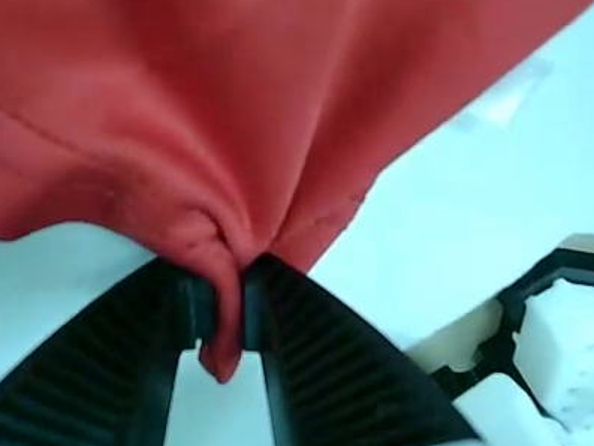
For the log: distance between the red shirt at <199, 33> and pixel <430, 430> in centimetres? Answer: 6.3 centimeters
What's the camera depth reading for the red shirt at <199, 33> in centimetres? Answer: 9.9 centimeters
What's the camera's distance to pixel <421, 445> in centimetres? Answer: 8.6 centimeters
